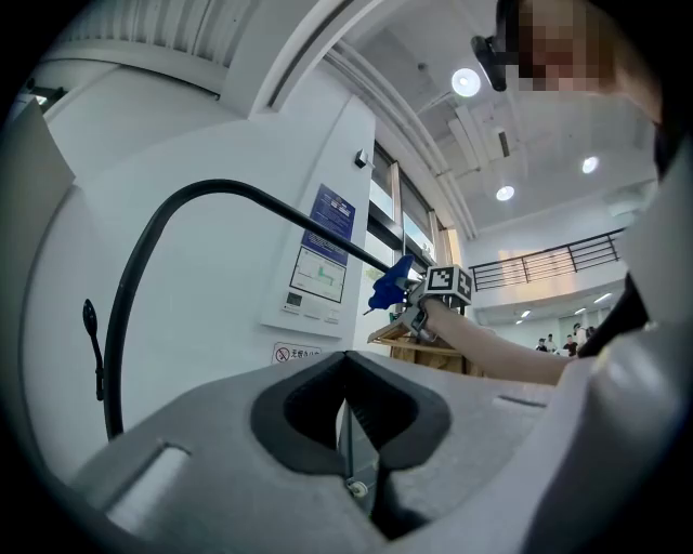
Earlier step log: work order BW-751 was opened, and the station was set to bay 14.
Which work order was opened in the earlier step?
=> The work order opened was BW-751.
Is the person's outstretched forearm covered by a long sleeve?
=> No, it's bare.
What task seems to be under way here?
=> Someone seems to be handling a long, curved black tube or cable with a hand-held gripper.
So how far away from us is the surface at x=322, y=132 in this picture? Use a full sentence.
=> The picture puts the surface at x=322, y=132 at a depth of 107.2 cm.
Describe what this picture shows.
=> A fisheye view over a gripper's black jaws shows a curved black tube, a person's outstretched arm near a blue gripper and a cube with black-and-white markers, and a white-walled indoor space with a railing and ceiling lights.
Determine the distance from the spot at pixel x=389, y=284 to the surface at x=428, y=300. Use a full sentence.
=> The distance from the spot at pixel x=389, y=284 to the surface at x=428, y=300 is 15.2 cm.
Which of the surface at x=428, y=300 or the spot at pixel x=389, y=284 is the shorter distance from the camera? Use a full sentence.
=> Between the spot at pixel x=389, y=284 and the surface at x=428, y=300, the nearer to the camera turns out to be the surface at x=428, y=300.
